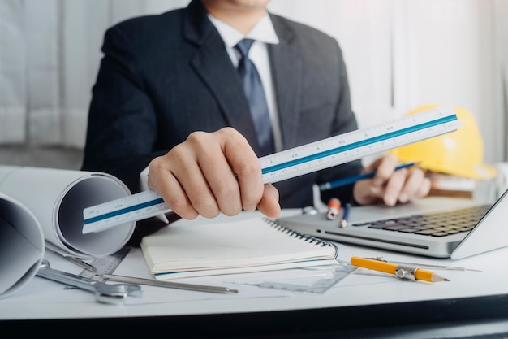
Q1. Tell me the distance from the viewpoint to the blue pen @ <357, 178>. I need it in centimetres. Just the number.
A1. 96.8

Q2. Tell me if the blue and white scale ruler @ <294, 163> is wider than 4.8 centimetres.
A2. Nope

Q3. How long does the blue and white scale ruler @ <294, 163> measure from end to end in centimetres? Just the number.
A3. 33.4

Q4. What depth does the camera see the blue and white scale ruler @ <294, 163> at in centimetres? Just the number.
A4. 65.8

